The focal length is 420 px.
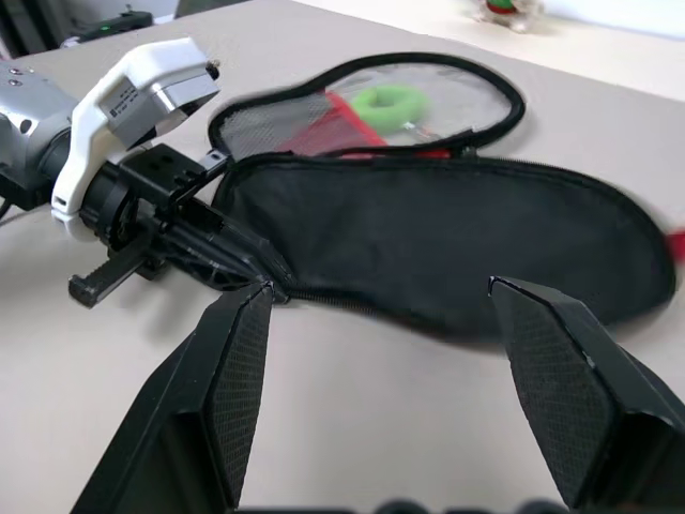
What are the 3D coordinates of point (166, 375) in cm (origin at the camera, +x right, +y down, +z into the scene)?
(-2.7, 1.9, 6.8)

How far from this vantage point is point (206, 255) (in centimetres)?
23.3

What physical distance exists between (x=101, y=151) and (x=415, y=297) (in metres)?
0.175

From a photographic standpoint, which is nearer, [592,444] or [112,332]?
[592,444]

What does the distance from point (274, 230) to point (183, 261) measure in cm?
5.7

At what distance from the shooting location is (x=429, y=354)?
205 millimetres

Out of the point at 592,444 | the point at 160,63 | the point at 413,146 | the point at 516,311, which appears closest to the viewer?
the point at 592,444

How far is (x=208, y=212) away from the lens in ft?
0.803

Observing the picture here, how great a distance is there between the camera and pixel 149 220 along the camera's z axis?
231 millimetres

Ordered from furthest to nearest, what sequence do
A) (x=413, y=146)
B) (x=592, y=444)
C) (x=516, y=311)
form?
1. (x=413, y=146)
2. (x=516, y=311)
3. (x=592, y=444)

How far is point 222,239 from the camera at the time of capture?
236mm

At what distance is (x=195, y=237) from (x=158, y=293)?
1.67 inches

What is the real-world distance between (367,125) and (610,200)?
192 mm

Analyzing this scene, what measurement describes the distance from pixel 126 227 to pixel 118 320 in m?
0.052

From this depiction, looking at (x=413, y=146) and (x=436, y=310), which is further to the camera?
(x=413, y=146)

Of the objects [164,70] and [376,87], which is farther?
[376,87]

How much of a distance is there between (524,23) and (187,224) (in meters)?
0.578

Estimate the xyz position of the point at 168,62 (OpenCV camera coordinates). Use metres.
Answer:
(-0.078, -0.090, 0.194)

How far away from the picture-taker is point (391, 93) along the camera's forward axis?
1.300ft

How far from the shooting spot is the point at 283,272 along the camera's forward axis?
23.4 cm

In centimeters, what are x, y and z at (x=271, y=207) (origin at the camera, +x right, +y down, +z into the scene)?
(-4.3, -3.3, 27.7)

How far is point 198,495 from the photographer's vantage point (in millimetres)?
66

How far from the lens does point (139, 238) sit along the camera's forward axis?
234 mm
